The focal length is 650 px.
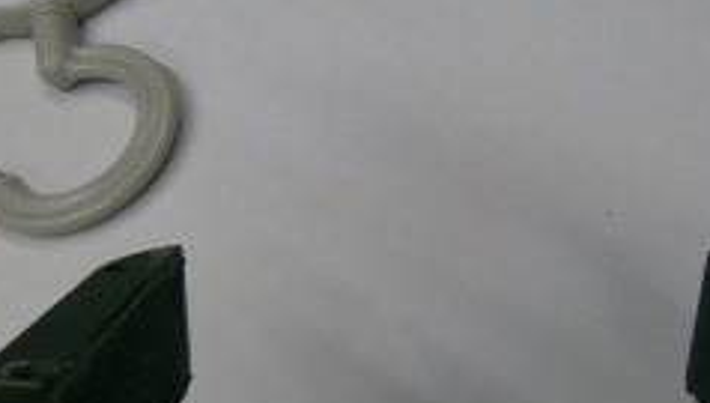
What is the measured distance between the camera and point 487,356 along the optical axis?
0.144 m

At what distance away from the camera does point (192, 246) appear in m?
0.172

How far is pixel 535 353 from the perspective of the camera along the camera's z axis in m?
0.143

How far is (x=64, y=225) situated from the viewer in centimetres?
17.9

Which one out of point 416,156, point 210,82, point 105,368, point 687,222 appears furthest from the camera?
point 210,82

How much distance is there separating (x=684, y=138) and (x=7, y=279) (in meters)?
0.183

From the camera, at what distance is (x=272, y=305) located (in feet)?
0.523

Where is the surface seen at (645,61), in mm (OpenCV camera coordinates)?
(82, -39, 181)

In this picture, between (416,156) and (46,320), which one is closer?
(46,320)

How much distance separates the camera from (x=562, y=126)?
0.174 meters

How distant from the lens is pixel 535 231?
0.159 meters

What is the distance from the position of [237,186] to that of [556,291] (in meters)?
0.089

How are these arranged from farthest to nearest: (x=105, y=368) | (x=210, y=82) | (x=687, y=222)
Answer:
(x=210, y=82)
(x=687, y=222)
(x=105, y=368)

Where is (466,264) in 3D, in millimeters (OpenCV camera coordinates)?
(27, 15, 157)

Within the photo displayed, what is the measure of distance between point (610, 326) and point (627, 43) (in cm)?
8.7

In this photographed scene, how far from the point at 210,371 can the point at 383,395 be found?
0.137 feet

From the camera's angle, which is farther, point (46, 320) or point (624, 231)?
point (624, 231)

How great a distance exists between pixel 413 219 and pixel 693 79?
0.087 meters

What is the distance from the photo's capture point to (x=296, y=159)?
0.597ft

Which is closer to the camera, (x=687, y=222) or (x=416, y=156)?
(x=687, y=222)

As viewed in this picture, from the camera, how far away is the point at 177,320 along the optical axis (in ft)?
0.297

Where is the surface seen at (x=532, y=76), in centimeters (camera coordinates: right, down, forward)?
(5.1, -3.5, 18.4)

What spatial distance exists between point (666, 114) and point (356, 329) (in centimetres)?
10.0
